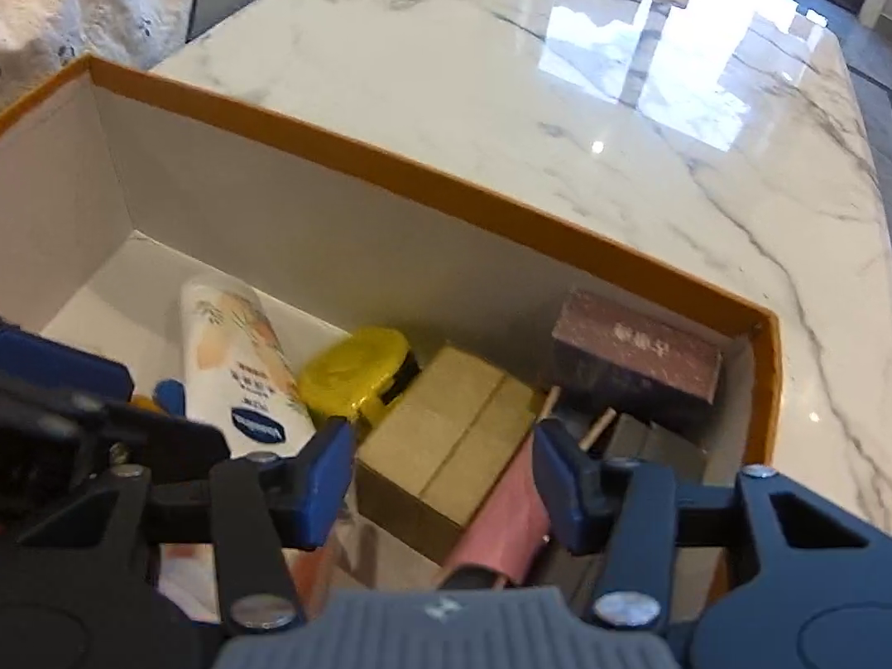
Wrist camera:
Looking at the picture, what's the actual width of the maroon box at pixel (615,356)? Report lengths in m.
0.032 m
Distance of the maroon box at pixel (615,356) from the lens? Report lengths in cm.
19.4 cm
